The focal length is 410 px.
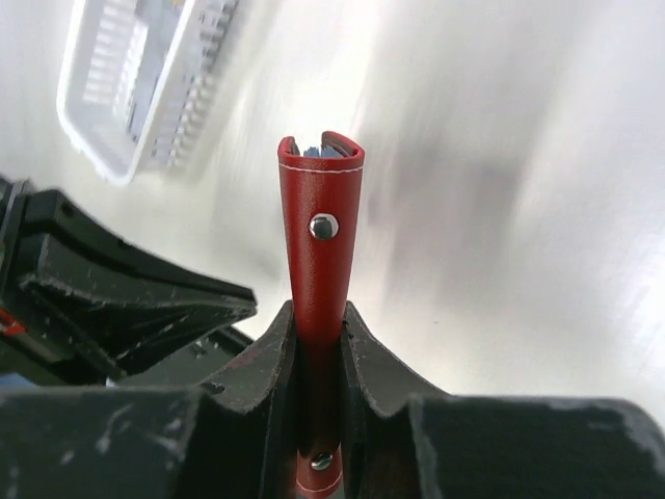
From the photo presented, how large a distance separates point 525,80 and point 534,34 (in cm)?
1.9

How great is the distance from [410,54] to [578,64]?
7.7 cm

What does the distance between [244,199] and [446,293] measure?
0.492ft

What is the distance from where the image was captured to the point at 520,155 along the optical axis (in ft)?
0.63

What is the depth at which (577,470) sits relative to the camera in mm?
30

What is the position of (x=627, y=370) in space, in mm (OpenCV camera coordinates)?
(134, 54, 183)

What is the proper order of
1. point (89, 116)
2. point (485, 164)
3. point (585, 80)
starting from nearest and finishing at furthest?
point (585, 80), point (485, 164), point (89, 116)

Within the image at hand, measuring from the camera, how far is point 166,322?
0.22 meters

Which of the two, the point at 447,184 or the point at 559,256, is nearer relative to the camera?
the point at 559,256

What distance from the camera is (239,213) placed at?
0.946ft

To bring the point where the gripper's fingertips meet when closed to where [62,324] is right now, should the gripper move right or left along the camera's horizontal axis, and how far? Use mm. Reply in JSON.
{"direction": "left", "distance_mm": 114}

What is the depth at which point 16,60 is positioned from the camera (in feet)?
1.34

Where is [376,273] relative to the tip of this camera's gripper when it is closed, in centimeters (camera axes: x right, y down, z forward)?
(3.0, -0.8, 9.2)

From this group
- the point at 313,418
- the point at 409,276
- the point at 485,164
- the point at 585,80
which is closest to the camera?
the point at 313,418

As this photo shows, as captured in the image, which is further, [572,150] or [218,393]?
[572,150]

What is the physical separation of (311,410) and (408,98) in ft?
0.55

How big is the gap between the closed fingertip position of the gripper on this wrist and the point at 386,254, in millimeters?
95

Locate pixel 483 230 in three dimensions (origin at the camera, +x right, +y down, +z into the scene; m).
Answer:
(0.076, -0.011, 0.205)

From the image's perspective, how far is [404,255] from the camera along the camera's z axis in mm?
229

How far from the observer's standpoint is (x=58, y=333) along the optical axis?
0.571 ft

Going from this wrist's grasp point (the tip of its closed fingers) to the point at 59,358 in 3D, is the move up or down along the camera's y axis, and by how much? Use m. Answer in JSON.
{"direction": "down", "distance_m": 0.026}

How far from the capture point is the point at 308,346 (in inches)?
4.24

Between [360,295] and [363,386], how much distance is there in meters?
0.17

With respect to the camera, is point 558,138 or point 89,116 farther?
point 89,116

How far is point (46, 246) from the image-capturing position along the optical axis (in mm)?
161

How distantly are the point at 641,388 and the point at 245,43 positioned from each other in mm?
288

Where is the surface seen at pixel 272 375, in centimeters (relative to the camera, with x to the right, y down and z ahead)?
(-1.2, 2.4, 8.0)
